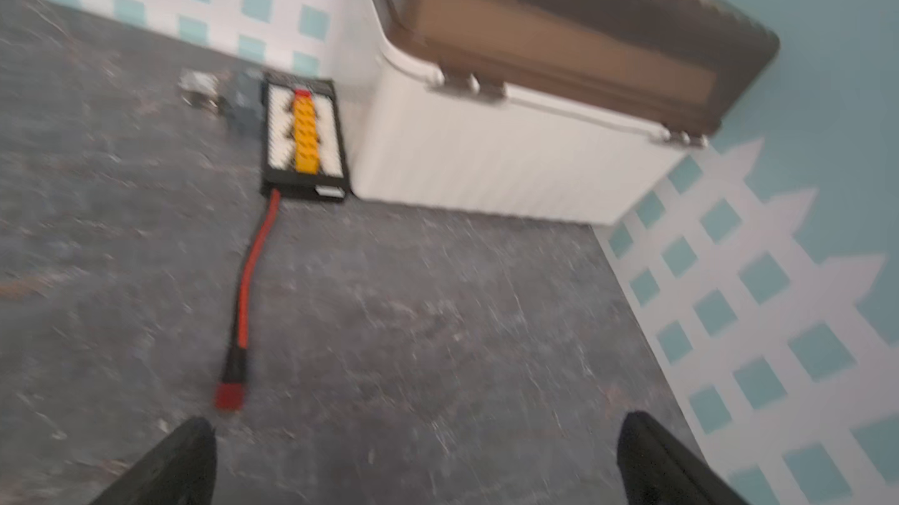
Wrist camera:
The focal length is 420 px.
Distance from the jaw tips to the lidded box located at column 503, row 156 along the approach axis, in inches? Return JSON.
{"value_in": 10.4}

